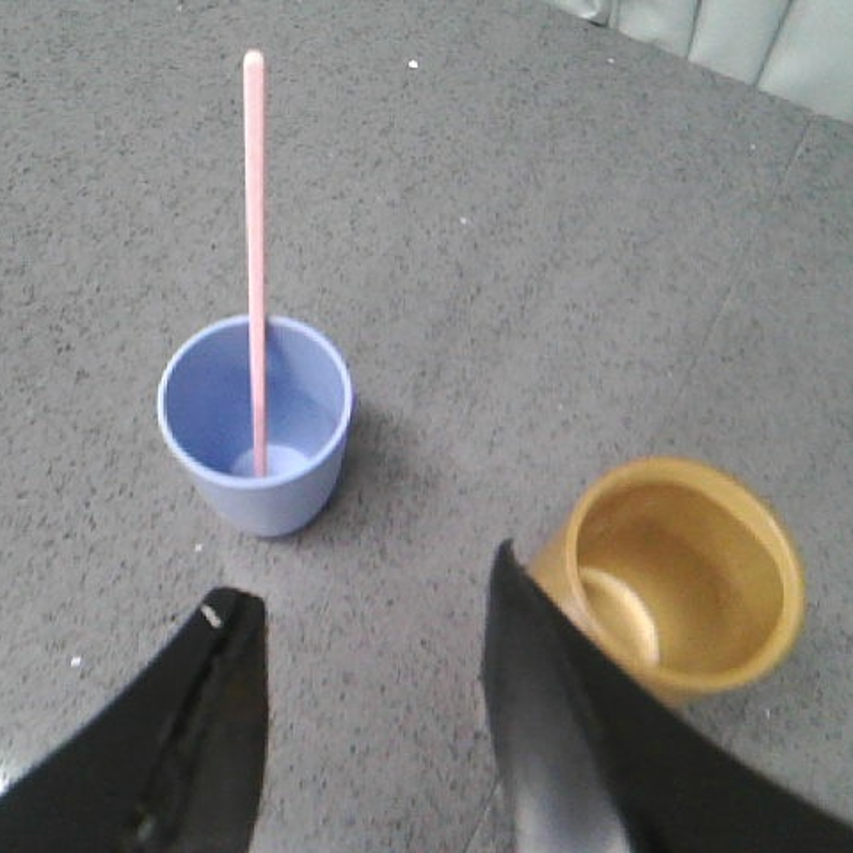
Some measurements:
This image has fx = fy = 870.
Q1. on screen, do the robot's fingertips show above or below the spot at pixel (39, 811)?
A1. In the photo, the robot's fingertips are above the spot at pixel (39, 811).

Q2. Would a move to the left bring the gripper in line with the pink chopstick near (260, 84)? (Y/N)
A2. Y.

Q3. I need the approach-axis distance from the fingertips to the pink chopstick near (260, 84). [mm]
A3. 185mm from the fingertips.

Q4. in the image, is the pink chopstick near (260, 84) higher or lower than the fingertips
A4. The pink chopstick near (260, 84) is higher in the image.

